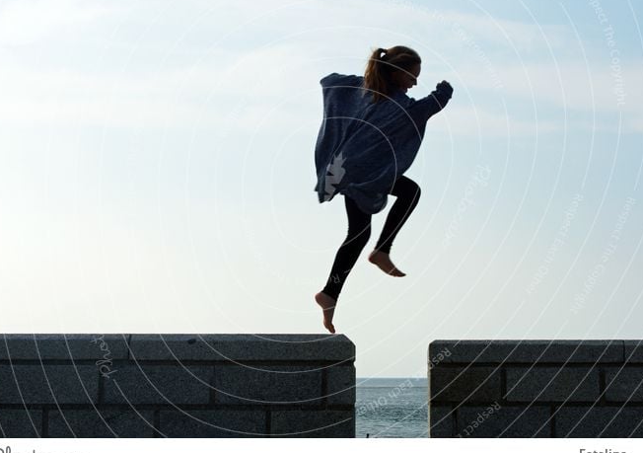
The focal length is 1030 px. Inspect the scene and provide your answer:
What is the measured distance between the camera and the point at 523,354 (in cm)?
845

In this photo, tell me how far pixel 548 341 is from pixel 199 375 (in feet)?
9.43

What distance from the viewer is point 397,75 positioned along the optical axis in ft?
29.3

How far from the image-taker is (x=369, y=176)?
349 inches

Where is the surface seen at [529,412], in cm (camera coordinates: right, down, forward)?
(171, 153, 847)

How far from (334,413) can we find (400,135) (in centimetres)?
242

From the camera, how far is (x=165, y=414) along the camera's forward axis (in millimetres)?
8403

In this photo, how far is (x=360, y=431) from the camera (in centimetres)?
3186

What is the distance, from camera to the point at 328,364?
8.27 m

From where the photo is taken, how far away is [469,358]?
8.38 meters

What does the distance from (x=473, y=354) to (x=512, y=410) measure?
578 millimetres

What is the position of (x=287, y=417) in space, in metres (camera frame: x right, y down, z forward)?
(-0.28, 1.55, 8.37)

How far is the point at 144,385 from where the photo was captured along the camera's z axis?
27.5 ft

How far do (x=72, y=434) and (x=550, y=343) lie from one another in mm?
3985

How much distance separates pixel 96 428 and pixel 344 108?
3.43m

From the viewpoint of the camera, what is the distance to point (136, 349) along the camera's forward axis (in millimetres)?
8373

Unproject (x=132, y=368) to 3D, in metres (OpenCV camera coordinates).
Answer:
(-1.54, 1.15, 8.39)

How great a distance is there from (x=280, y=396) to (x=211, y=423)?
600 mm
